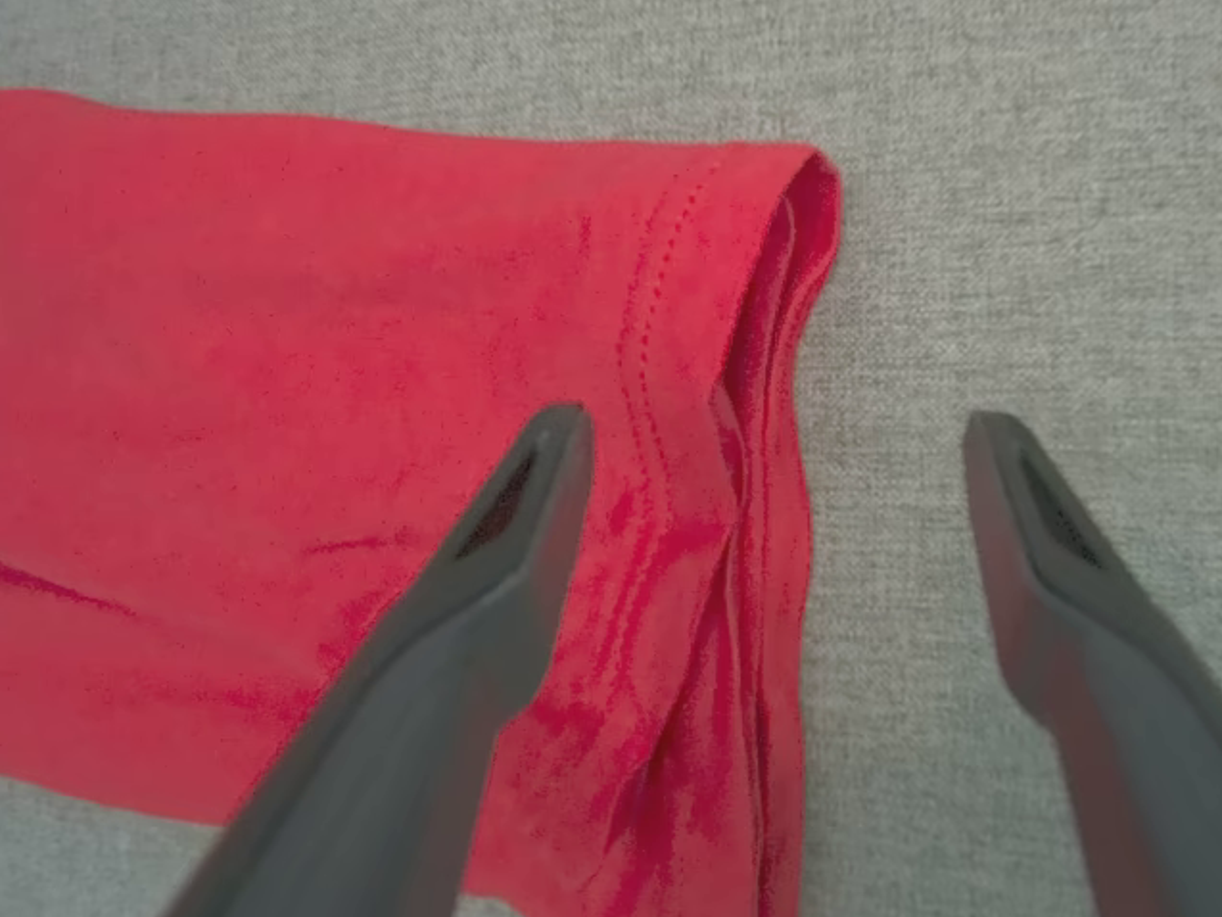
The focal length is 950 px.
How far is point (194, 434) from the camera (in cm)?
17.9
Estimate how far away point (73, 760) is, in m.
0.186
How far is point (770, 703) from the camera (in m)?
0.145
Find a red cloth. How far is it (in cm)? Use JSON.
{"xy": [125, 363], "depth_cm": 18.5}
